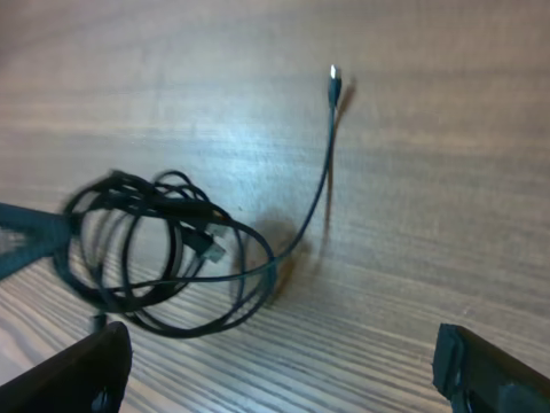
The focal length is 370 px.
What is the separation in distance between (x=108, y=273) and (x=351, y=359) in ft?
0.83

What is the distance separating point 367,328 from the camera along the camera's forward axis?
9.32 inches

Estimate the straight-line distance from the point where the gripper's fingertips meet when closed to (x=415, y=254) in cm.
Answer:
16.0

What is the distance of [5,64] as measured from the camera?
576 mm

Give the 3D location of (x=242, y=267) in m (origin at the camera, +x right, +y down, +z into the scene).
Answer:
(-0.025, 0.048, 0.290)

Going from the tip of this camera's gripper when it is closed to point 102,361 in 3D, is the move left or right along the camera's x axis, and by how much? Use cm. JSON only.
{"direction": "left", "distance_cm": 4.1}

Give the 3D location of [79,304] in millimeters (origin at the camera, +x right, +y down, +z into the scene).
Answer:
(-198, 100, 384)

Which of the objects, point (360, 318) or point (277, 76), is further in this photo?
point (277, 76)

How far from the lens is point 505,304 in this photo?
0.661 ft

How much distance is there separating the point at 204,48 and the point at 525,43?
26.8cm

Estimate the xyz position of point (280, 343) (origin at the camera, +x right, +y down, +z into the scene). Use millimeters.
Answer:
(4, 98, 265)

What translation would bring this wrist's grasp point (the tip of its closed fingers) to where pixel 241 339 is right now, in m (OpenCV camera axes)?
(-0.029, 0.065, 0.187)

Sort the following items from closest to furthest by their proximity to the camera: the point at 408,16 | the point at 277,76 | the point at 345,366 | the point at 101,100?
1. the point at 345,366
2. the point at 408,16
3. the point at 277,76
4. the point at 101,100

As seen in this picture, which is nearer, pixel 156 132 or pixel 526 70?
pixel 526 70

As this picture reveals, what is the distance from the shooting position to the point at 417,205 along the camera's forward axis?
0.771ft

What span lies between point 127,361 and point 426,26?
0.27 m

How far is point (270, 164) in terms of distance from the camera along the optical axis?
298 mm

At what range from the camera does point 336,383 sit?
240mm

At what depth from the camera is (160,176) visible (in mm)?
357

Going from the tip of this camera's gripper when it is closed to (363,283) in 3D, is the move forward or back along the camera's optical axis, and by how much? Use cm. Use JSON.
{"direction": "forward", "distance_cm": 14.8}

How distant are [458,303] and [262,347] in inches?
5.43

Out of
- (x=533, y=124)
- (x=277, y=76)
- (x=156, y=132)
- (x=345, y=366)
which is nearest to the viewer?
(x=533, y=124)

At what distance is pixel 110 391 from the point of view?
8.6cm

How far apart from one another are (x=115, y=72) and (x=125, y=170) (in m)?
0.13

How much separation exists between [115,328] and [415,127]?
220 mm

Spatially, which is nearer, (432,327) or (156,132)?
(432,327)

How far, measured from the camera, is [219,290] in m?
0.30
